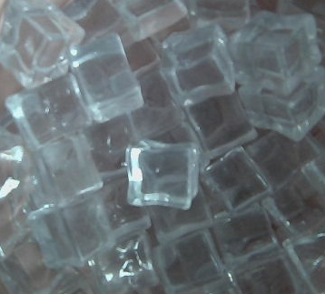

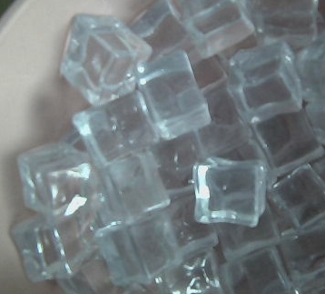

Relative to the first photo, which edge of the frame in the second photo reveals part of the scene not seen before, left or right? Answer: left
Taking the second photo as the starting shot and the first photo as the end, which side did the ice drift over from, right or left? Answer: right
